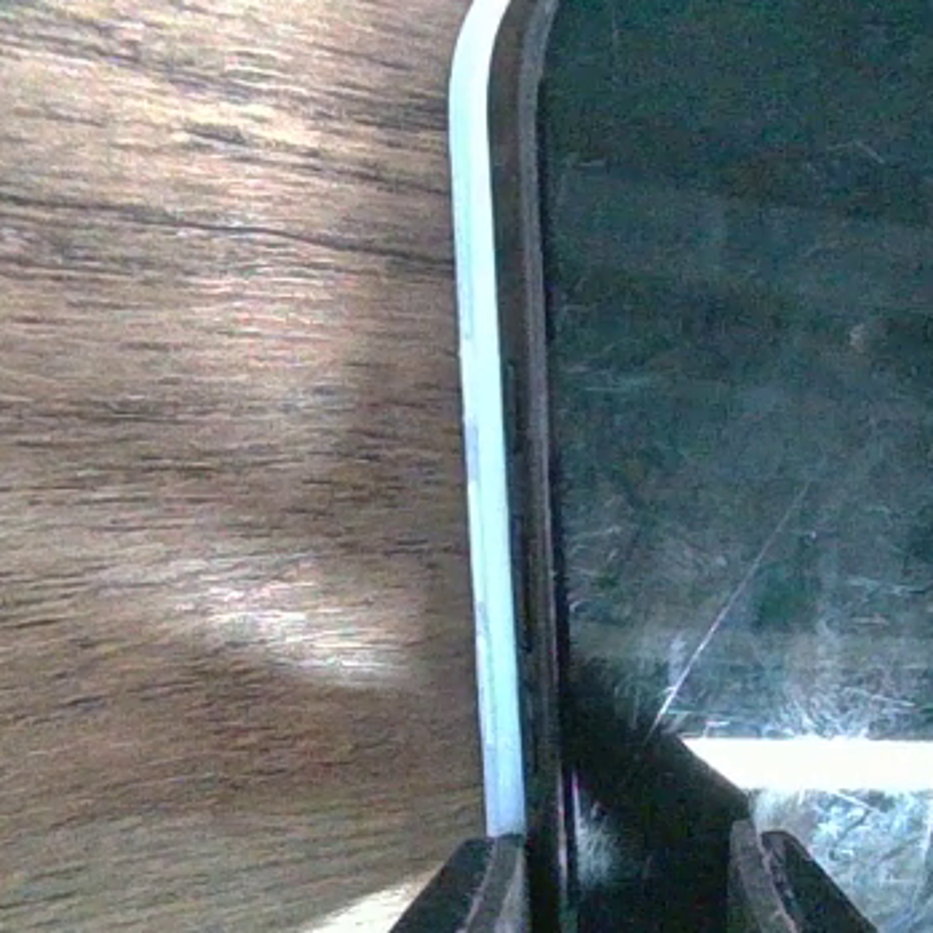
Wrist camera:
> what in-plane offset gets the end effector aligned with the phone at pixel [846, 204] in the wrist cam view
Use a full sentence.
Before approaching the phone at pixel [846, 204], the arm must first move 1.9 cm to the right and 5.8 cm up.
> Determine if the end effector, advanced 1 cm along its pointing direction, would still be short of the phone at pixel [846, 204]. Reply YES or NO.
YES
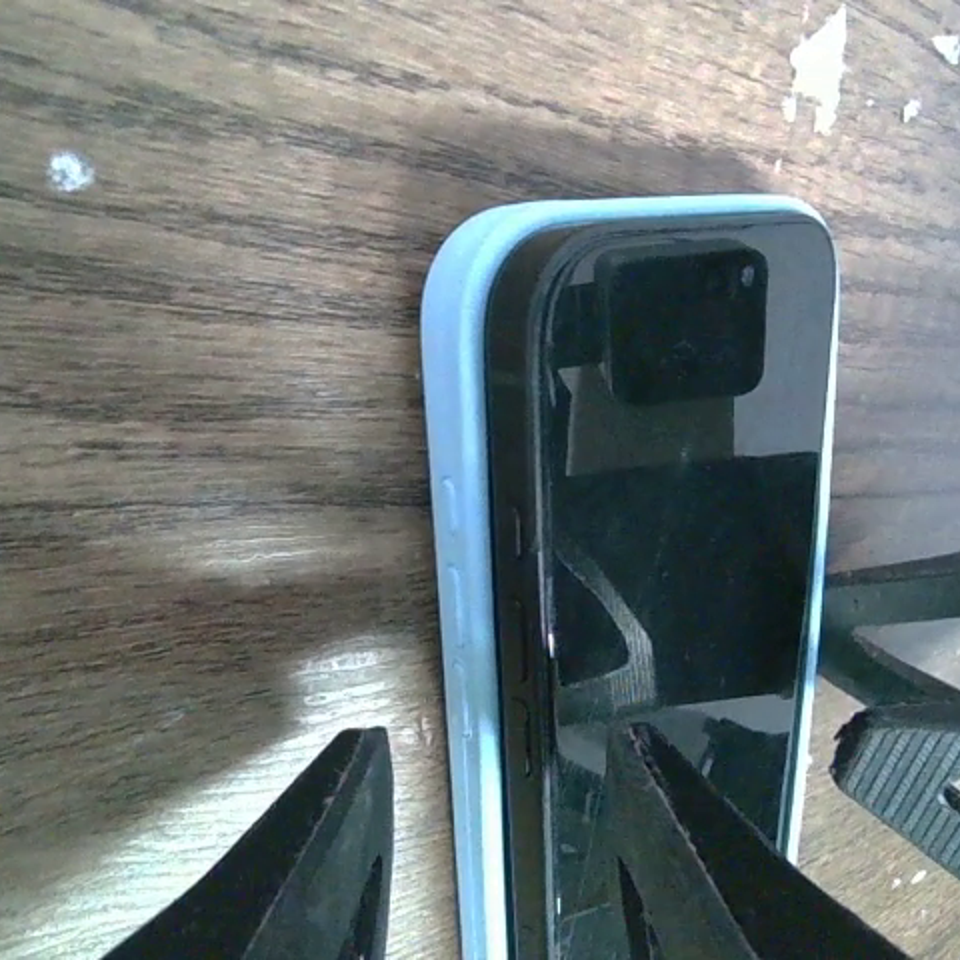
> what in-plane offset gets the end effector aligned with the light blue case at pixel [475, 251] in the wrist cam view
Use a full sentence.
Before approaching the light blue case at pixel [475, 251], the arm must first move 0.3 cm to the left and 5.8 cm up.
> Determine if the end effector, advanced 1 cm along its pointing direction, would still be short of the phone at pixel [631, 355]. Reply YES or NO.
YES
